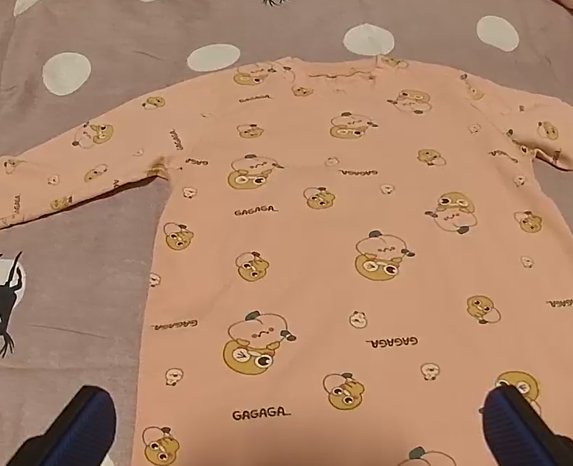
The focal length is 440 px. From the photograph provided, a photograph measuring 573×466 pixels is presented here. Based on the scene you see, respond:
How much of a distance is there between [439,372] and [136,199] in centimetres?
28.7

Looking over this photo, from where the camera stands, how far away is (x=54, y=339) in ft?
0.957

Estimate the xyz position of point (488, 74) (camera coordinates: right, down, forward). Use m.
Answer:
(0.255, -0.207, 0.493)

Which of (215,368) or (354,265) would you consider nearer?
(215,368)

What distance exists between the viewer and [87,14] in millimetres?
517

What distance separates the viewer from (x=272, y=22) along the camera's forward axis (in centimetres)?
55.4

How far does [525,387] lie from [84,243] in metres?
0.362

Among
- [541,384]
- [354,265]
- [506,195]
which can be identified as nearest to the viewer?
[541,384]

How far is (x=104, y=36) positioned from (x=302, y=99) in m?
0.304

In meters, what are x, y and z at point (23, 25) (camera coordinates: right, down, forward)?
(-0.377, -0.304, 0.495)

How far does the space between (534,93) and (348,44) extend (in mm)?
247

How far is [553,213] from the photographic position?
1.107 feet

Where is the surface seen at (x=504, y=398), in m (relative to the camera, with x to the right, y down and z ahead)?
(0.051, 0.038, 0.088)

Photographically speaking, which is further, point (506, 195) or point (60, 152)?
point (60, 152)

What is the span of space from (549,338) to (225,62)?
0.464 meters

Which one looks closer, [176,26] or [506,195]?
[506,195]

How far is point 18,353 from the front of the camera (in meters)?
0.282

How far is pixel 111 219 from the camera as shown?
36.4 centimetres

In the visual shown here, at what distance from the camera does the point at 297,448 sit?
0.237 metres

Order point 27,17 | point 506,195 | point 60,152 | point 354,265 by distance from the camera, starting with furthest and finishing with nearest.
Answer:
1. point 27,17
2. point 60,152
3. point 506,195
4. point 354,265

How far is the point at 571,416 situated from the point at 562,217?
17.8 cm

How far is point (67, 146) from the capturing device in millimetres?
433

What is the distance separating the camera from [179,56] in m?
0.526
